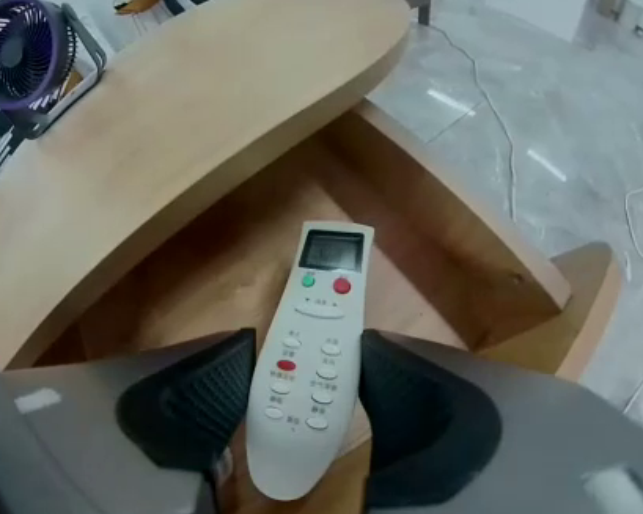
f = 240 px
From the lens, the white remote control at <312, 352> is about 3.8 inches away.
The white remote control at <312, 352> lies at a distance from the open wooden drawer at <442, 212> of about 4.2 inches.
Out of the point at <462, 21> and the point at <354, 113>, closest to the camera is the point at <354, 113>.
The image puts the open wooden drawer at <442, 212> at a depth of 5.3 inches.
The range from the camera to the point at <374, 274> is 6.9 inches.
